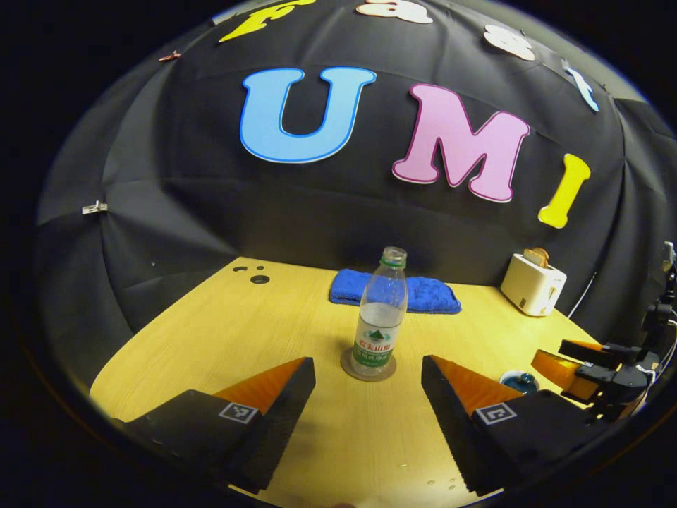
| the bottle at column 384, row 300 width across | 5.7 centimetres. |
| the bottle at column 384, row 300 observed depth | 26.3 centimetres. |
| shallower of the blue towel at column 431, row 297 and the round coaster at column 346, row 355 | The round coaster. |
